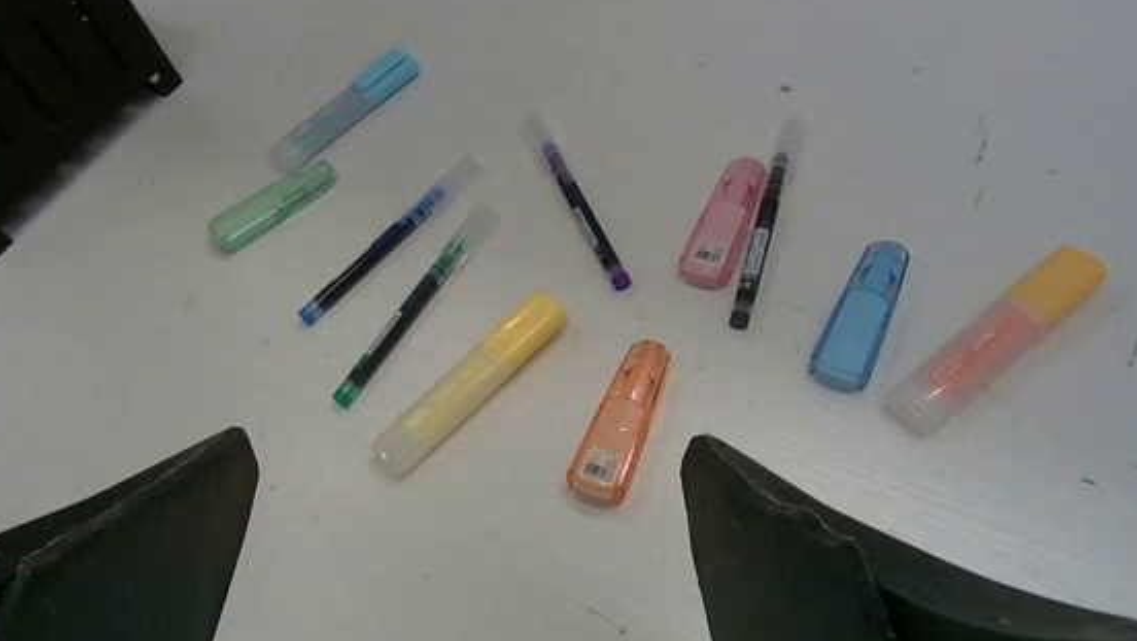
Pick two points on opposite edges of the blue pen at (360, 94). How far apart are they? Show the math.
True span ≈ 11.6 cm
Edge pixels: (275, 162), (411, 56)
Apparent span = √((411 − 275)² + (162 − 56)²) = 172 px
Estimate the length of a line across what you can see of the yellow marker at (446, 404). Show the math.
True span ≈ 11.9 cm
Edge pixels: (380, 467), (555, 302)
Apparent span = √((555 − 380)² + (467 − 302)²) = 241 px
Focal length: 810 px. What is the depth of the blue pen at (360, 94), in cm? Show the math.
Distance = focal length × true span / apparent span = 810 × 11.6 / 172 = 54.6 cm
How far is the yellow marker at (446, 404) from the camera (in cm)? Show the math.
Distance = focal length × true span / apparent span = 810 × 11.9 / 241 = 40.0 cm
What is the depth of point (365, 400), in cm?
42.1
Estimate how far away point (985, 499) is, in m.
0.333
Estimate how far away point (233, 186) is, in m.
0.528
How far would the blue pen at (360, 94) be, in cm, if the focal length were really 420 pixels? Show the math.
Distance = focal length × true span / apparent span = 420 × 11.6 / 172 = 28.3 cm
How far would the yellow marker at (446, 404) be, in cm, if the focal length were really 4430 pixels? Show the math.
Distance = focal length × true span / apparent span = 4430 × 11.9 / 241 = 218.7 cm
